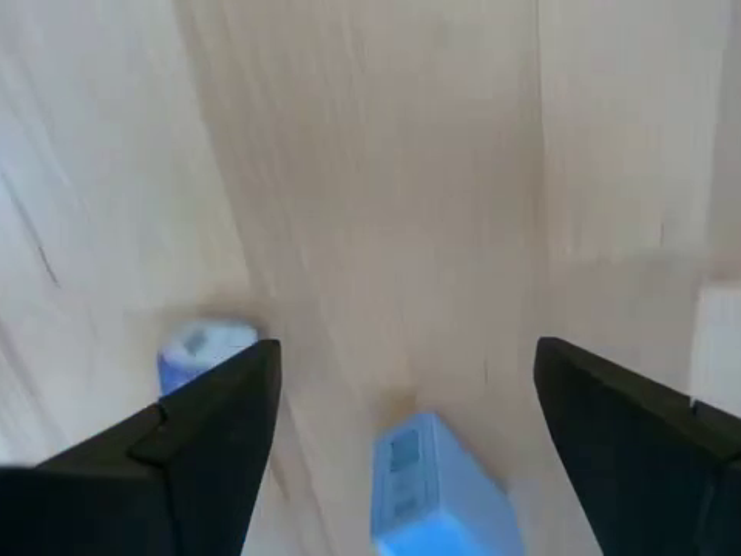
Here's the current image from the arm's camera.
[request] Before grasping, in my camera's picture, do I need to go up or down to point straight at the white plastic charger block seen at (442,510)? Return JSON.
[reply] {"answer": "down"}
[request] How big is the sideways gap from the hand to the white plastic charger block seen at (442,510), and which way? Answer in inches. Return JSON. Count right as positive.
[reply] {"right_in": 0.4}
